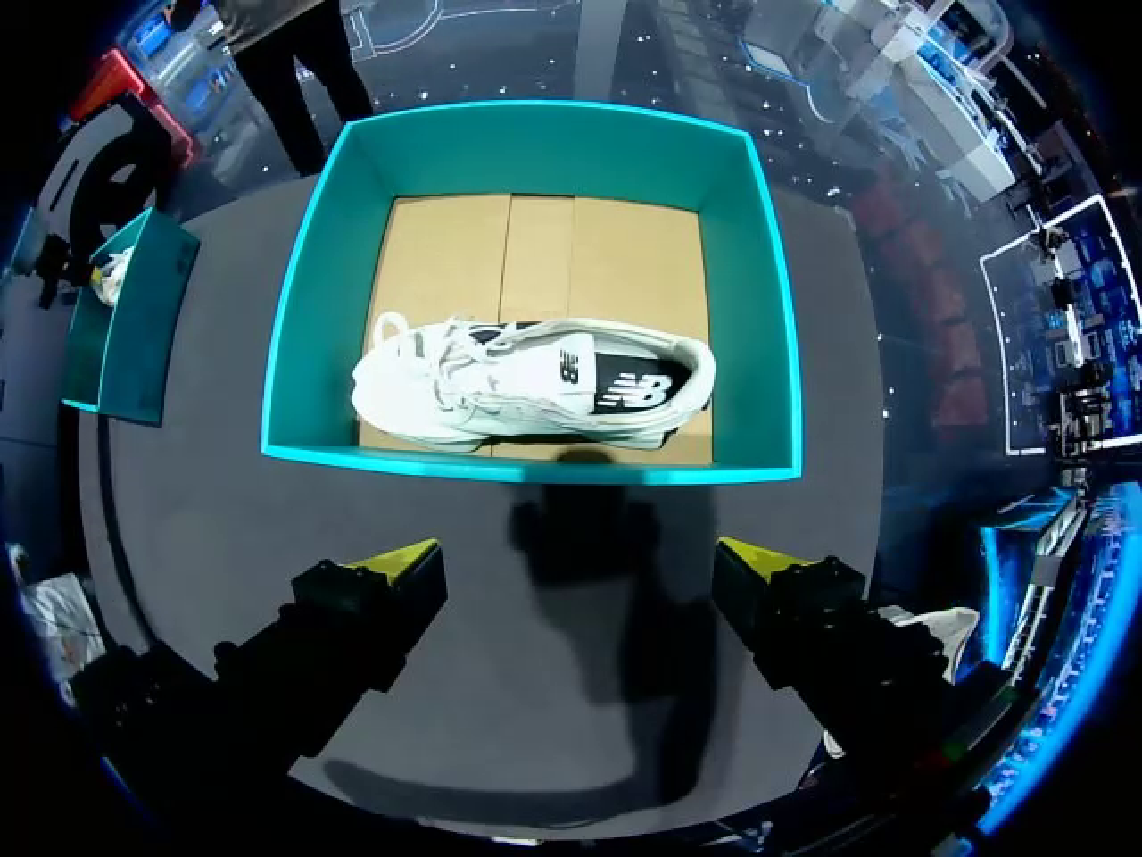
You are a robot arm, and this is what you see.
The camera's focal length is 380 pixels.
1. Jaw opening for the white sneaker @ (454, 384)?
Maybe 7.5 cm.
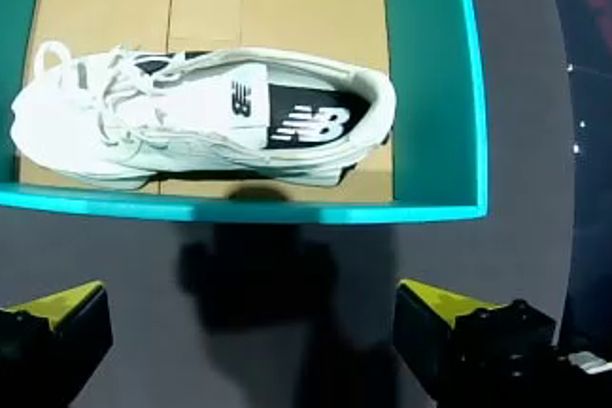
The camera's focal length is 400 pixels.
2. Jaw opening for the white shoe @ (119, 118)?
Maybe 7.5 cm.
